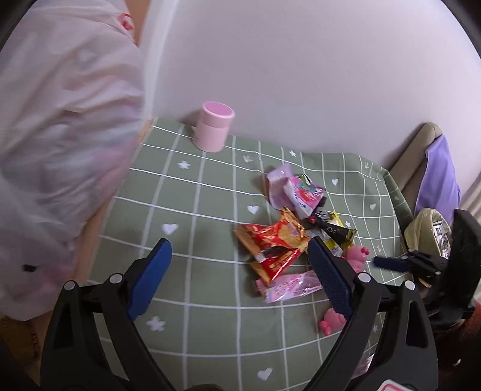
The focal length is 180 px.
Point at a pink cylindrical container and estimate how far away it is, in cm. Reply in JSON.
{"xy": [215, 126], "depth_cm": 26.4}
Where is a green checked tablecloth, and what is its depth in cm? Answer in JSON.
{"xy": [210, 210], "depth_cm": 23.4}
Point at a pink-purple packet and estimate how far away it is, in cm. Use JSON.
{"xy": [298, 192], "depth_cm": 27.2}
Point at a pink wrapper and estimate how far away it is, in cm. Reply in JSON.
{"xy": [289, 286], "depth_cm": 18.3}
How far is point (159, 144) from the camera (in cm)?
27.4
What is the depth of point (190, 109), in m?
0.307
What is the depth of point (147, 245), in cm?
17.4
